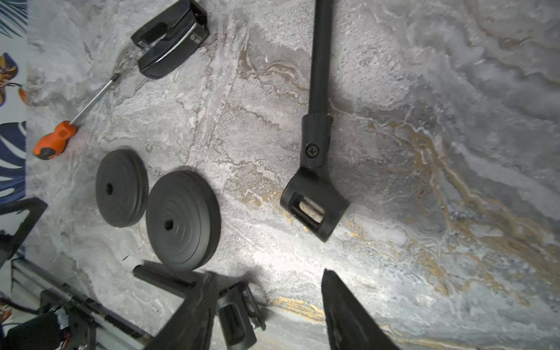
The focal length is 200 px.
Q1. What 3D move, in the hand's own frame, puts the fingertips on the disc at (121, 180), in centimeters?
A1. Left 22 cm, down 5 cm and forward 18 cm.

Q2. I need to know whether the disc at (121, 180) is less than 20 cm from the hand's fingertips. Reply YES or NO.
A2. NO

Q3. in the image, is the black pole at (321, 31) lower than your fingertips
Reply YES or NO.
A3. NO.

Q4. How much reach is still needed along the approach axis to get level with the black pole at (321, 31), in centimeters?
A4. About 13 cm.

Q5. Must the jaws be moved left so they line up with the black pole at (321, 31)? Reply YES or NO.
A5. NO

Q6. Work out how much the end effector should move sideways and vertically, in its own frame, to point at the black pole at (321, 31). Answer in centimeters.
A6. Right 4 cm and up 11 cm.

